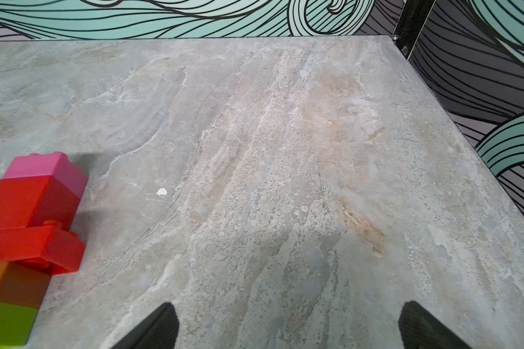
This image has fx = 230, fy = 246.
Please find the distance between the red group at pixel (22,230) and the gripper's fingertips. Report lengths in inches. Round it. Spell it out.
Seven inches.
